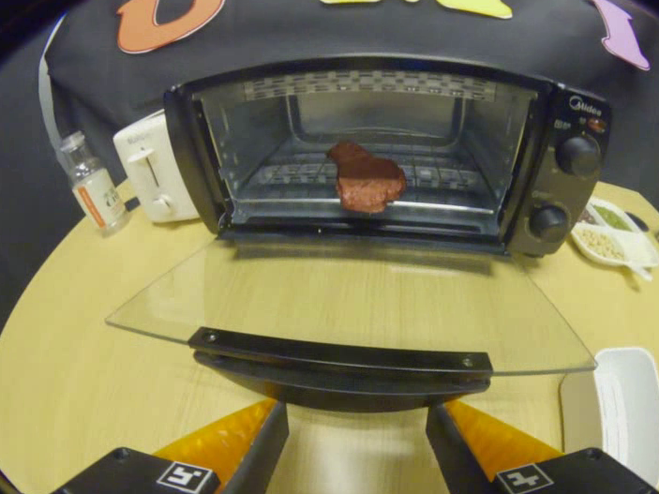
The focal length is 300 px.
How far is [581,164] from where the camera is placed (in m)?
0.151

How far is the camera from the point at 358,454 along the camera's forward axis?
0.449 ft

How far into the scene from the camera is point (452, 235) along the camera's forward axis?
24.9cm

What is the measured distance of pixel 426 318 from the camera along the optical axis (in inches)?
8.56

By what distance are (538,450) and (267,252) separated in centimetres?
28.1

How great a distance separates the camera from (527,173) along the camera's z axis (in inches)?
7.40

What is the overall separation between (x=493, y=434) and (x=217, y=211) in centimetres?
27.8

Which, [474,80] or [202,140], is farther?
[202,140]

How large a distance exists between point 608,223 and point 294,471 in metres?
0.471

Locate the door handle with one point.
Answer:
[340,369]

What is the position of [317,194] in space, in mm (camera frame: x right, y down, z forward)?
(-12, -57, 280)

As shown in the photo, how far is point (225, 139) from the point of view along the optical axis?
249 mm

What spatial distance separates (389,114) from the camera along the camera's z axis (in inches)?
14.92

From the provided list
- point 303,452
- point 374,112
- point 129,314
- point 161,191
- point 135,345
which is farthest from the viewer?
point 374,112

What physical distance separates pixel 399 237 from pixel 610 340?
23.0 centimetres

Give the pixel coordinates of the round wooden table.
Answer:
[64, 355]

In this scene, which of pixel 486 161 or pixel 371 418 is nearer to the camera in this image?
pixel 371 418

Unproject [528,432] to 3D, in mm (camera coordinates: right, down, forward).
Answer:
(127, 135, 126)

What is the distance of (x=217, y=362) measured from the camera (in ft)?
0.391
